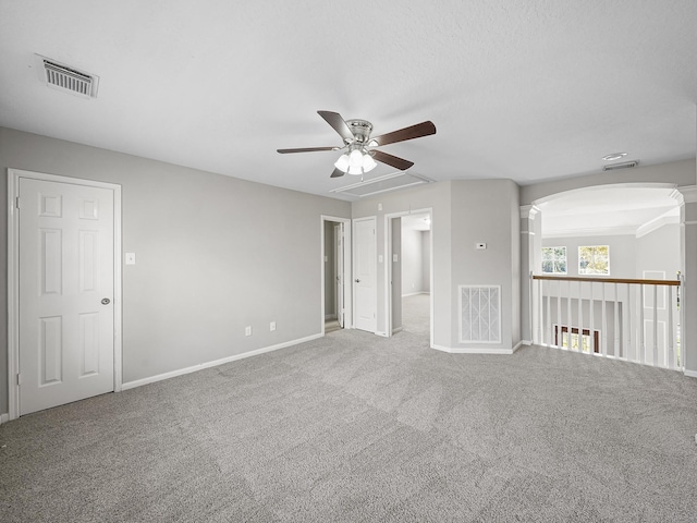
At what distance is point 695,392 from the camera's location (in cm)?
289

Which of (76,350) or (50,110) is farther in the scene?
(76,350)

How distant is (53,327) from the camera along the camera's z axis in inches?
105

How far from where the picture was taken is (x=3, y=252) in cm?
244

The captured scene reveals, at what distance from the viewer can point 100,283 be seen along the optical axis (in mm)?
2912

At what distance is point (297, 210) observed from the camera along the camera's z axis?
470 cm

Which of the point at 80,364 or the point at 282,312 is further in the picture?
the point at 282,312

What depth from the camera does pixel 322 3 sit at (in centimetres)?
129

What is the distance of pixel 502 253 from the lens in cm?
407

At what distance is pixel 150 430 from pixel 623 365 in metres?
5.11

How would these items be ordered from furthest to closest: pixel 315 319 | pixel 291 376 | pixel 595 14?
pixel 315 319
pixel 291 376
pixel 595 14

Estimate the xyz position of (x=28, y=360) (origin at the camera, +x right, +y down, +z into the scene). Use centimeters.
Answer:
(-278, 86, 255)

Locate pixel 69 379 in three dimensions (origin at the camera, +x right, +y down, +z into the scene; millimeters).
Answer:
(-2630, 1113, 2760)

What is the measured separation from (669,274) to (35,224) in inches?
480

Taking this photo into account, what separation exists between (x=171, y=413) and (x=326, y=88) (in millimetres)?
2917

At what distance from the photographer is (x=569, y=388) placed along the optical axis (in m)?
2.99

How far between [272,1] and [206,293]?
3174 mm

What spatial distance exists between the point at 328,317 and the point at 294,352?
7.37ft

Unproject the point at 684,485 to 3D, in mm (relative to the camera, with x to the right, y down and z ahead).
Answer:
(1970, 1312, 1719)

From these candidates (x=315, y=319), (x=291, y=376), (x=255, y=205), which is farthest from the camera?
(x=315, y=319)

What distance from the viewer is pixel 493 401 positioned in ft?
9.02

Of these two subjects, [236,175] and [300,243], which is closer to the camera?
[236,175]

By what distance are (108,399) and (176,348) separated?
0.73 metres
